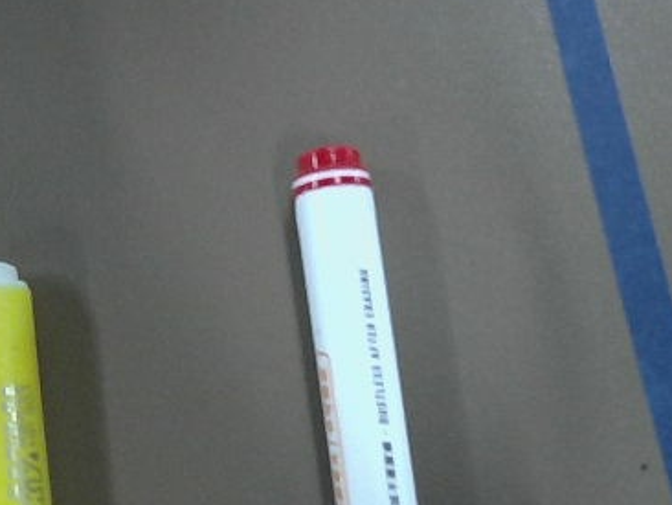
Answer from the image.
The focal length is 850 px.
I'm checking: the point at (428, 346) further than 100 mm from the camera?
yes

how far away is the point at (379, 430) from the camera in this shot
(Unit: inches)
6.2 in, roughly.

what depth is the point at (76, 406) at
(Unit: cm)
The point at (76, 406) sits about 17.3 cm away.

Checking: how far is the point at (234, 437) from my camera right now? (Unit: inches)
Approximately 6.7 in.

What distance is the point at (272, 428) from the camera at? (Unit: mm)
About 170 mm.

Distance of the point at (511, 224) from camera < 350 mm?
yes

